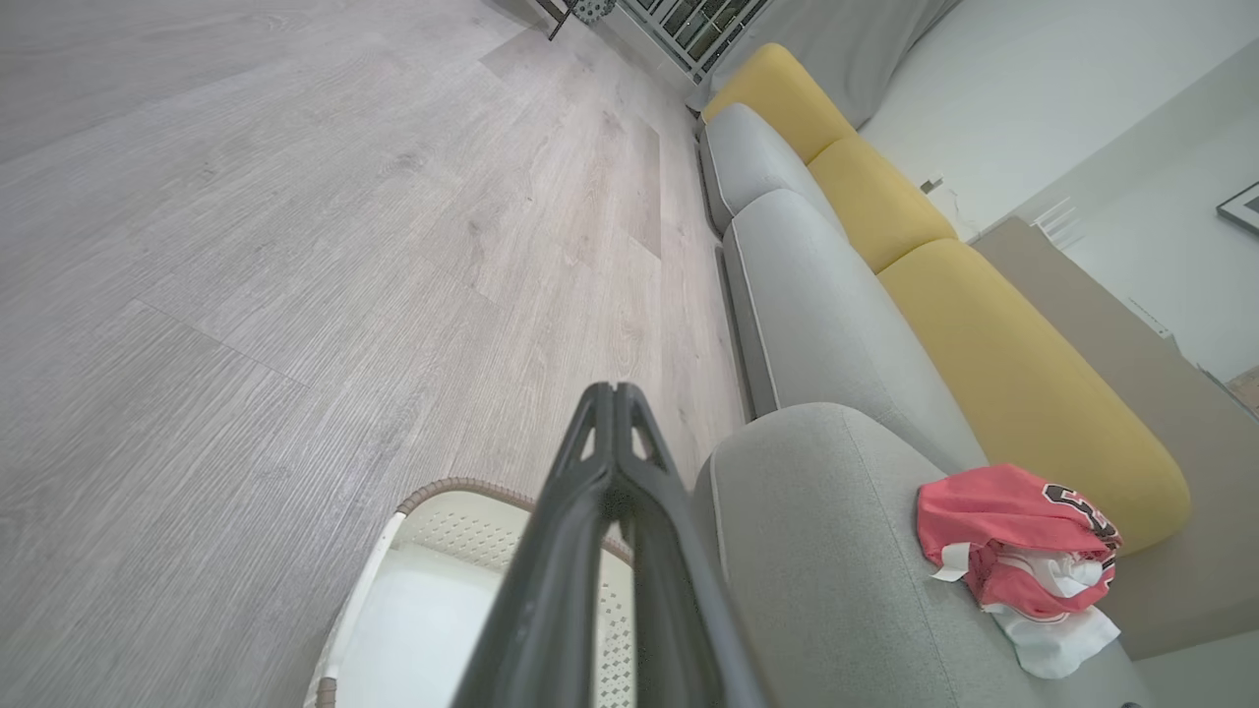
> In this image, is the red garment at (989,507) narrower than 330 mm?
yes
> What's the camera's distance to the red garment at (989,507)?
That's 51 cm.
